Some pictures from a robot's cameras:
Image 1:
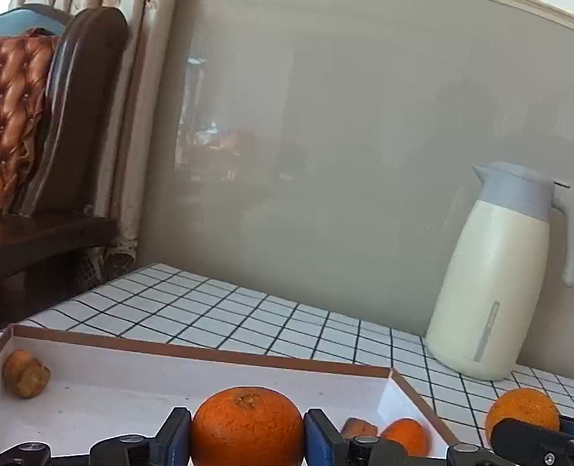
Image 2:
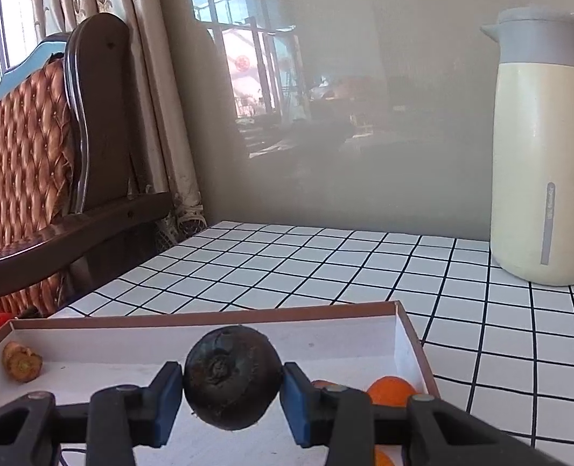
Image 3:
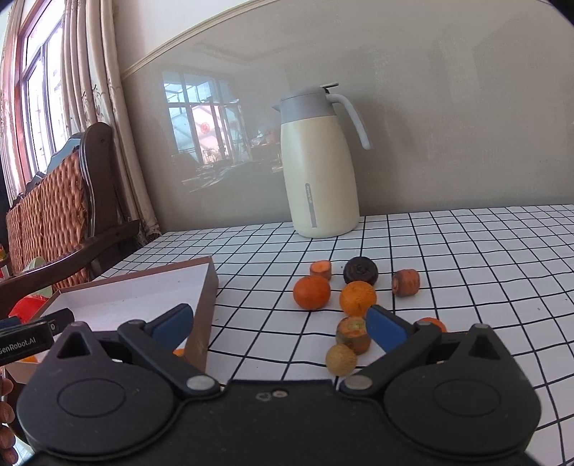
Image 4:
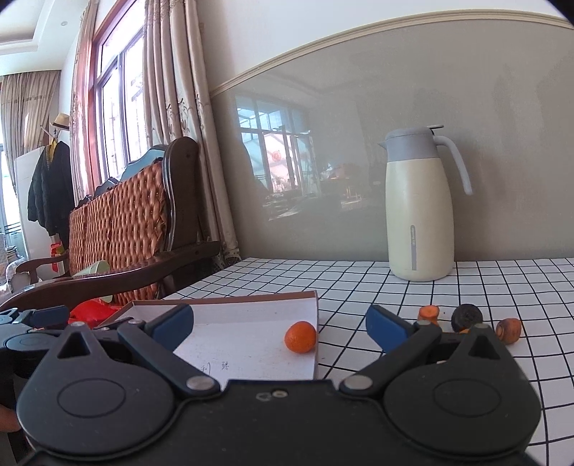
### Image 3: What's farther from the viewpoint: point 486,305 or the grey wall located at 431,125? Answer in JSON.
{"result": "grey wall located at 431,125"}

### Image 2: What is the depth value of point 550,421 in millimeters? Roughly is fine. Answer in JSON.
{"result_mm": 191}

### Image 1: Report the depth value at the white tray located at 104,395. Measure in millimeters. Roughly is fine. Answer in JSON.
{"result_mm": 309}

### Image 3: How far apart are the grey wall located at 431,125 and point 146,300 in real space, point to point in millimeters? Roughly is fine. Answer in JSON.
{"result_mm": 619}

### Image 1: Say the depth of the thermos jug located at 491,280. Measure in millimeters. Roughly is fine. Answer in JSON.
{"result_mm": 504}

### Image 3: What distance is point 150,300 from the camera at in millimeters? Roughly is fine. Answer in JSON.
{"result_mm": 373}

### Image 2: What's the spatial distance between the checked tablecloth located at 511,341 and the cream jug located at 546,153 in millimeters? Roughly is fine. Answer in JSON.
{"result_mm": 173}

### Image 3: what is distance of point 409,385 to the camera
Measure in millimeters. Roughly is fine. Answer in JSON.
{"result_mm": 52}

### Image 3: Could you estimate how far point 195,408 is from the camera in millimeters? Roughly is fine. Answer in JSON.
{"result_mm": 47}

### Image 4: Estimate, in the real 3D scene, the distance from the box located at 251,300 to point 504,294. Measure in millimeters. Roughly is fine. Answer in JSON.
{"result_mm": 399}

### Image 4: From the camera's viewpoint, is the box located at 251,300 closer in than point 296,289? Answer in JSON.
{"result": true}

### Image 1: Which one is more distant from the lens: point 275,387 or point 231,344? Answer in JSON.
{"result": "point 231,344"}

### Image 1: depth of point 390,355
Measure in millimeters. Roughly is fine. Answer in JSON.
{"result_mm": 540}

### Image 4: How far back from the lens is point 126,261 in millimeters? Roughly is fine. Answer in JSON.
{"result_mm": 835}

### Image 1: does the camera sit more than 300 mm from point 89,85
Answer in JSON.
{"result": true}

